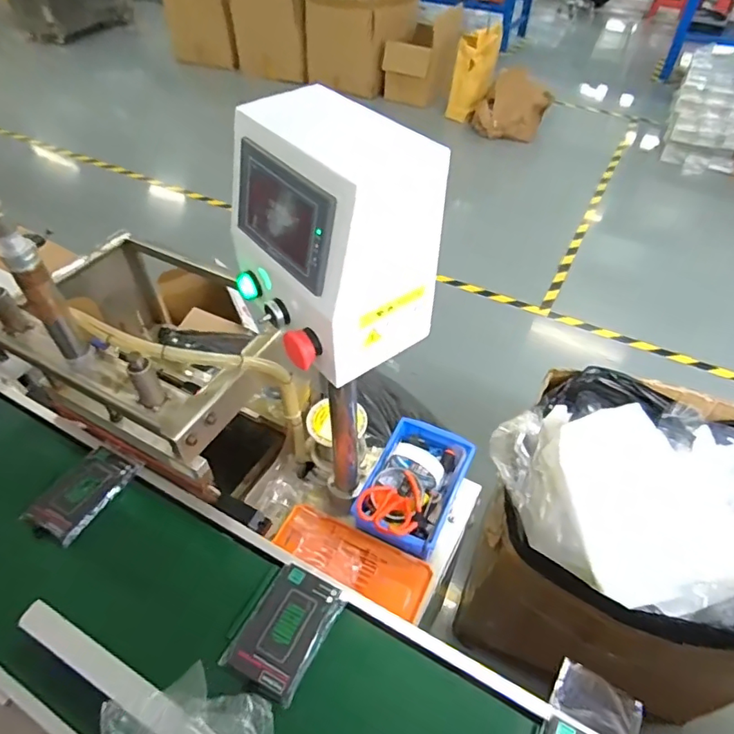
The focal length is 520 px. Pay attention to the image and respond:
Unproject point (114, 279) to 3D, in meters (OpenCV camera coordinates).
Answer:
(-0.422, -0.146, 0.866)

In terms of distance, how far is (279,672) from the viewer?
23.24 inches

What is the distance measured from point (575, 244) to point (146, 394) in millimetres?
2232

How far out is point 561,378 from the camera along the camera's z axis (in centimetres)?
117.1

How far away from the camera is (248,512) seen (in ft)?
2.432

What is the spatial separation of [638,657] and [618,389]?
0.527 m

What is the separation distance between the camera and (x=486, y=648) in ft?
4.339

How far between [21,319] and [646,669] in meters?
1.199

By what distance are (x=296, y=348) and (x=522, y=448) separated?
0.675 m

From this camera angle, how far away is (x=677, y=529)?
937 mm

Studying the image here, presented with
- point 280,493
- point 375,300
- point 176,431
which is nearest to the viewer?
point 375,300

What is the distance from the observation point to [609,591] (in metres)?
0.881

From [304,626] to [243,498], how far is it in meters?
0.260

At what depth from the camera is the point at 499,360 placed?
7.188 ft

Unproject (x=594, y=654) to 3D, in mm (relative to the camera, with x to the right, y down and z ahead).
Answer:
(428, 540, 971)

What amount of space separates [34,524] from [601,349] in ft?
6.394

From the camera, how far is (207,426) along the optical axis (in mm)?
633

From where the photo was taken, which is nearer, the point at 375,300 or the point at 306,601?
the point at 375,300

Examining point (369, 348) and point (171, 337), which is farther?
point (171, 337)

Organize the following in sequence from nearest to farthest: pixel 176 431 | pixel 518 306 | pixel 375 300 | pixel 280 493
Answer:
pixel 375 300, pixel 176 431, pixel 280 493, pixel 518 306

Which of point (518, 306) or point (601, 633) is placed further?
point (518, 306)

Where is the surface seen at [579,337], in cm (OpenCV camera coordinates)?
(86.1, -12.1, 209.2)

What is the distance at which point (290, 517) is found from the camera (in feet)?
2.663
